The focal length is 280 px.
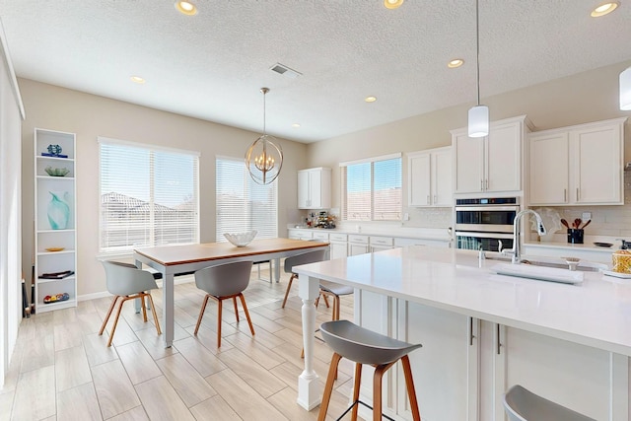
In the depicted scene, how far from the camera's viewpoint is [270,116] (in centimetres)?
481

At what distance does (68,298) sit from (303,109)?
164 inches

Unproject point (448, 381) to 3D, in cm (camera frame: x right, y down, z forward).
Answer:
(66, 85, 140)

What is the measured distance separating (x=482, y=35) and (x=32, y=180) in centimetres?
527

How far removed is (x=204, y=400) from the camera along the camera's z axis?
1.84 meters

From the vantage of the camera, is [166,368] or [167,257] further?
[167,257]

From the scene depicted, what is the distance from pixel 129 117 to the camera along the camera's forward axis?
425 centimetres

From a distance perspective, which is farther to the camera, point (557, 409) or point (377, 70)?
point (377, 70)

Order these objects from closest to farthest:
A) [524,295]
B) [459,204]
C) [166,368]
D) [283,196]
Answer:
1. [524,295]
2. [166,368]
3. [459,204]
4. [283,196]

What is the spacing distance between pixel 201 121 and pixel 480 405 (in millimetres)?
5331

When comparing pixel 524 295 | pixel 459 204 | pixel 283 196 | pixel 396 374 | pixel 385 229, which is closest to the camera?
pixel 524 295

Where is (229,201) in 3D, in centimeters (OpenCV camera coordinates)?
(-170, -17, 550)

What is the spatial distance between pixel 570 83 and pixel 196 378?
501 cm

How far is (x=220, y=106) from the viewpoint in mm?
4363

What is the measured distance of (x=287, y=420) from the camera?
1660 mm

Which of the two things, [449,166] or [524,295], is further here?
[449,166]

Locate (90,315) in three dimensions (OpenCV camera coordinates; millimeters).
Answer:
(-2685, 1246, 3326)

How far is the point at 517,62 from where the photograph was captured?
3.04 metres

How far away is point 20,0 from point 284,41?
204cm

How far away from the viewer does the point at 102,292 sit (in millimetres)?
4012

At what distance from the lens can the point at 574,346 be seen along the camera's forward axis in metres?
1.07

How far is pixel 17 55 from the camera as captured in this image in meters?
2.92

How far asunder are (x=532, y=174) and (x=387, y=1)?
2.76m
